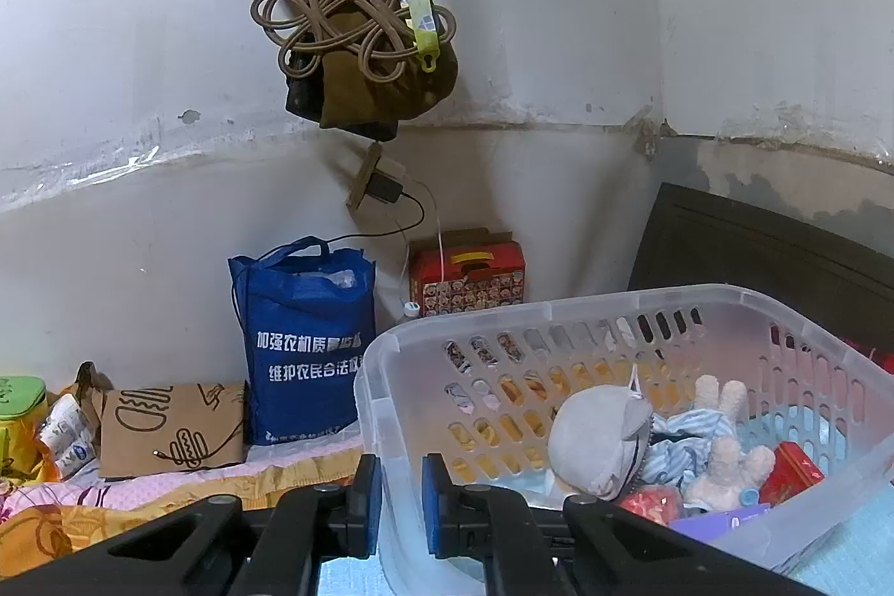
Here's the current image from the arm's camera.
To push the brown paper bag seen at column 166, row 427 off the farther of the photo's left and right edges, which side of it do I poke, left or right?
left
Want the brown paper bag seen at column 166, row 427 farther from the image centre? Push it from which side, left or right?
right
